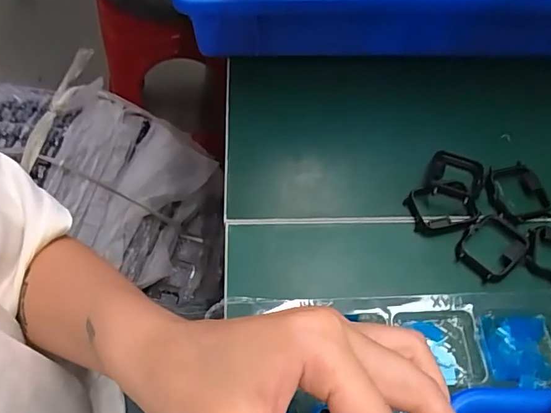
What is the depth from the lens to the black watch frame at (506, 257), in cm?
31.4
